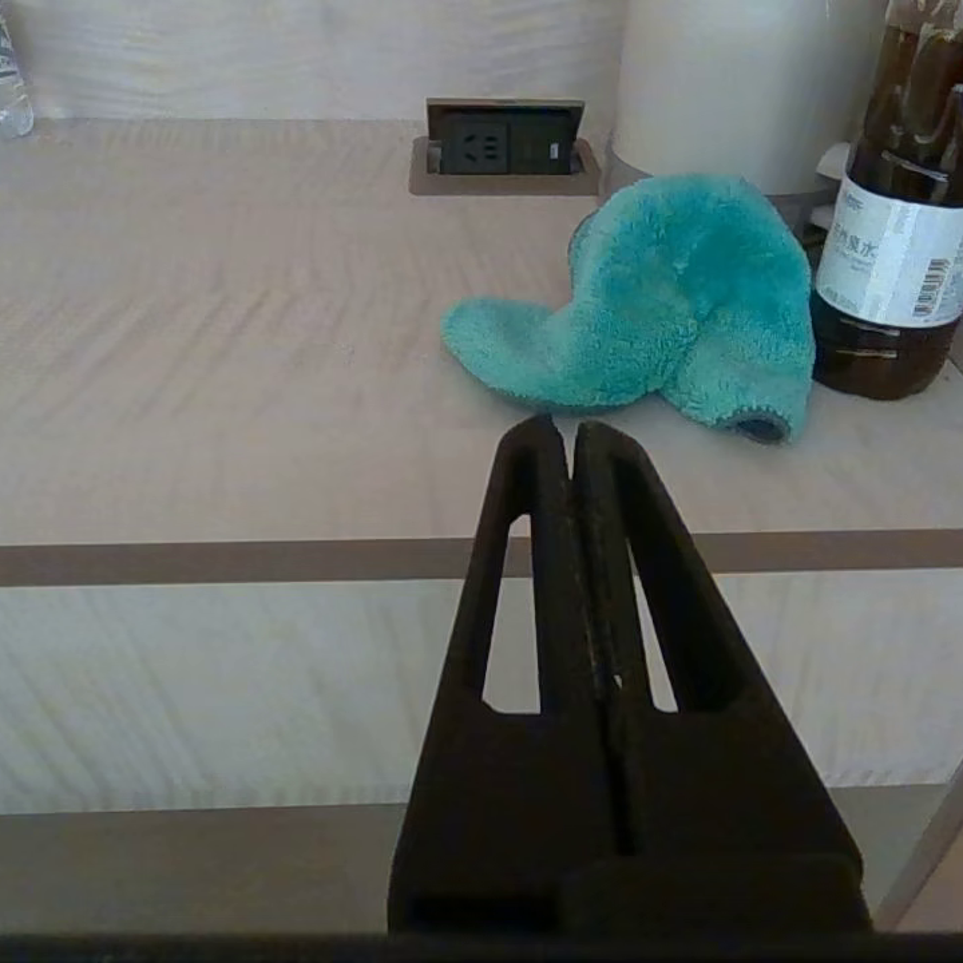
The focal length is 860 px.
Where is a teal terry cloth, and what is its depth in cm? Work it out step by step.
Location: (685, 325)
Edge pixels: (619, 405), (652, 179)
Size in the image = sqrt((652 - 619)**2 + (405 - 179)**2) = 228 px
Actual size ~ 10.2 cm
Depth = focal length * actual size / size in the image = 860 * 10.2 / 228 = 38.5 cm
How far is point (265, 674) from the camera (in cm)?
34.7
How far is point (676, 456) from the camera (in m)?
0.35
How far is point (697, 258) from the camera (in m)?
0.38
